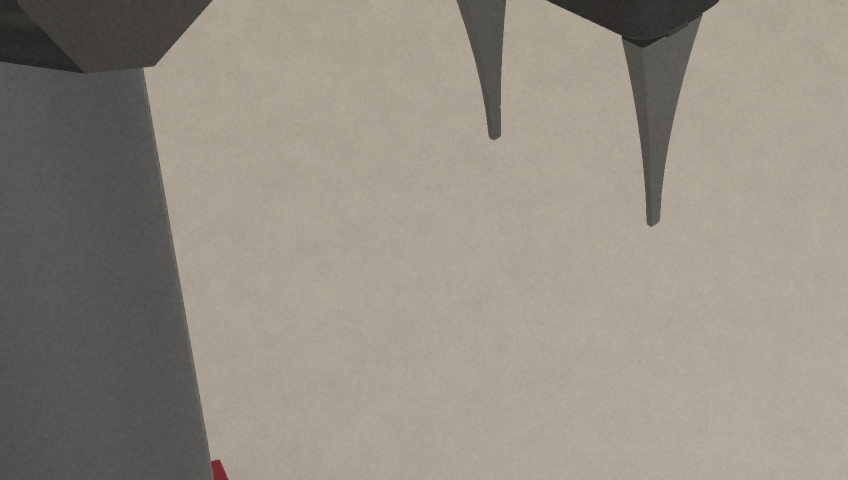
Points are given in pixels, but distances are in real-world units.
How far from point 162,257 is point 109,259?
1.9 cm
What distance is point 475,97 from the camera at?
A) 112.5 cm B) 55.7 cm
A)
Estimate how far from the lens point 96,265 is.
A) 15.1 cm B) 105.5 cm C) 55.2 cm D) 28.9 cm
D)
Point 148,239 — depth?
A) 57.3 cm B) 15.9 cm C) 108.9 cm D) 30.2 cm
D)
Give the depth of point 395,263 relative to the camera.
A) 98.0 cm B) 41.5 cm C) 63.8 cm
A)
